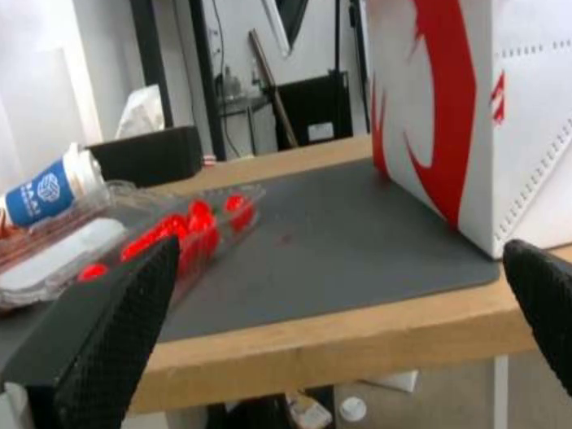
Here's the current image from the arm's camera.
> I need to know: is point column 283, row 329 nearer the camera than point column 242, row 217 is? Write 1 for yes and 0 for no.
1
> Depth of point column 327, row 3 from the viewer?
About 101.8 in
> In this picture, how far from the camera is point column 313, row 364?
About 8.8 in
